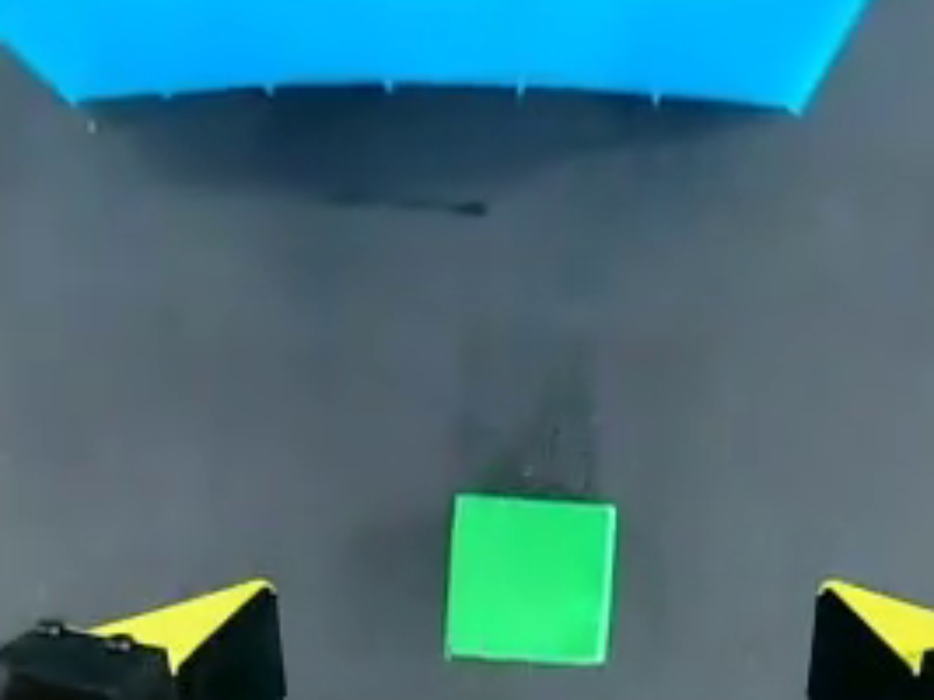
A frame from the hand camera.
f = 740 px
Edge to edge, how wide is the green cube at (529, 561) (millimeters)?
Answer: The green cube at (529, 561): about 28 mm.
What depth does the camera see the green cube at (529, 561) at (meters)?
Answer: 0.126 m or so.
